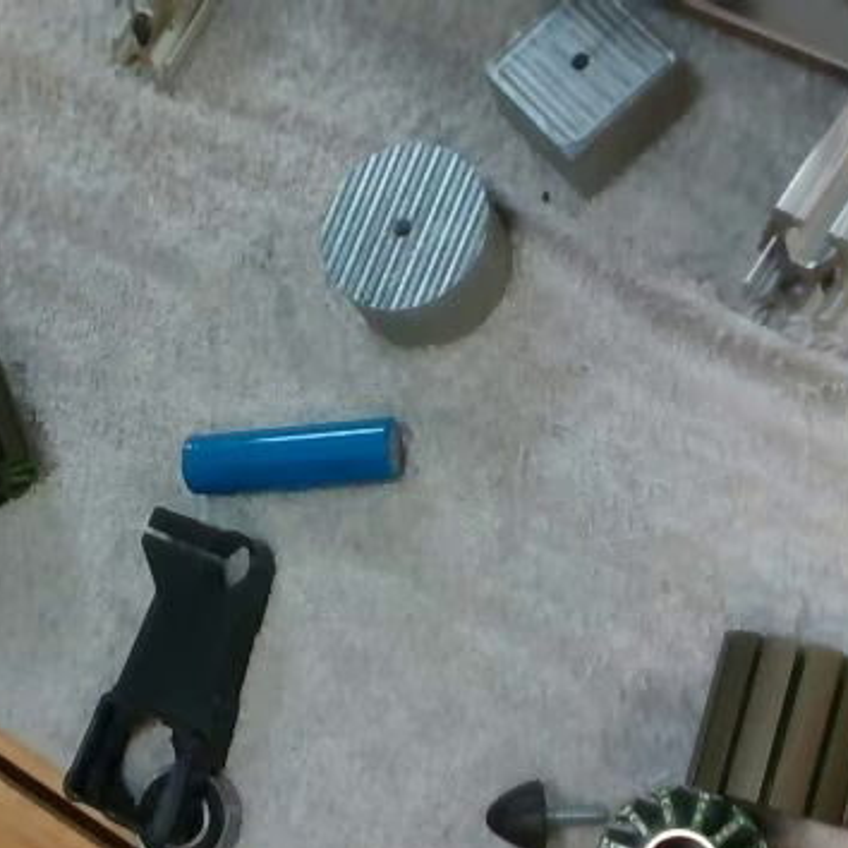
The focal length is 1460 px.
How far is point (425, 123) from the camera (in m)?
0.441
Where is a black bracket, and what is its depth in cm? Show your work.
Pixel: (183, 683)
Opposite edges: (139, 843), (238, 532)
Size in pixels = √((238 − 139)² + (843 − 532)²) = 326 px
Real size ≈ 9.4 cm
Depth = focal length × real size / size in pixels = 1460 × 9.4 / 326 = 42.1 cm
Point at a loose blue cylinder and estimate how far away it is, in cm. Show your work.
Pixel: (288, 458)
Opposite edges: (180, 467), (404, 448)
Size in pixels = √((404 − 180)² + (467 − 448)²) = 225 px
Real size ≈ 6.7 cm
Depth = focal length × real size / size in pixels = 1460 × 6.7 / 225 = 43.5 cm
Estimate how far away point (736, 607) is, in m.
0.385
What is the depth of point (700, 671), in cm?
38.5
